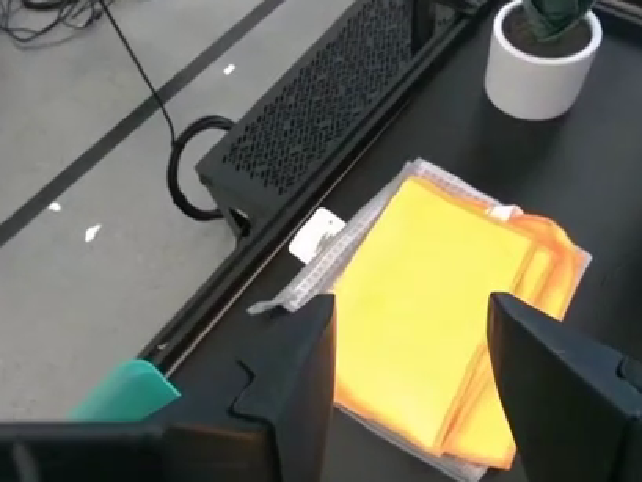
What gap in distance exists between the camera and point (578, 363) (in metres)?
0.07

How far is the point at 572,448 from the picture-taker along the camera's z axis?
6.9 centimetres

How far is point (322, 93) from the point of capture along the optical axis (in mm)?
911

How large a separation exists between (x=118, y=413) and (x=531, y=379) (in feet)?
1.08

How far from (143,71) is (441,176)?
5.567ft

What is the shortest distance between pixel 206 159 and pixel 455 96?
49.9 centimetres

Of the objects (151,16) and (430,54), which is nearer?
(430,54)

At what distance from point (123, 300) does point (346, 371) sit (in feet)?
3.97

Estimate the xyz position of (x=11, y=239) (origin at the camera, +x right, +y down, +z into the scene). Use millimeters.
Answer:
(-915, -6, 1594)

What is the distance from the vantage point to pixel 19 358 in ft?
4.60

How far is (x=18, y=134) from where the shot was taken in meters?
1.80

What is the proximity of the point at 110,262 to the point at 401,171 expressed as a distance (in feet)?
4.08

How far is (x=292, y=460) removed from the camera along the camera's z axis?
2.78 inches

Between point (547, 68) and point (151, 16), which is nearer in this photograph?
point (547, 68)

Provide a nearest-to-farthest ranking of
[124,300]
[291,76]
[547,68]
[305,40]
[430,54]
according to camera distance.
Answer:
[547,68] < [430,54] < [291,76] < [124,300] < [305,40]

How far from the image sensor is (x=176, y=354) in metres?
0.42

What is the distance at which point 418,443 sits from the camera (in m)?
0.32

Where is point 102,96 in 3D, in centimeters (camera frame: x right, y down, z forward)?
(-75.5, -50.5, 183.0)

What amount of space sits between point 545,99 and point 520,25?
7.2 centimetres

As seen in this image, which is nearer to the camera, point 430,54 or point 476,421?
point 476,421

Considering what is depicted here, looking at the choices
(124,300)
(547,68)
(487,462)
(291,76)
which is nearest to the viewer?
(487,462)

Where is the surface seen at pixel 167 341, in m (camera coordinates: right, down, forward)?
(-0.120, 0.079, 0.416)

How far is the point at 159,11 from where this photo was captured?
2.02 meters
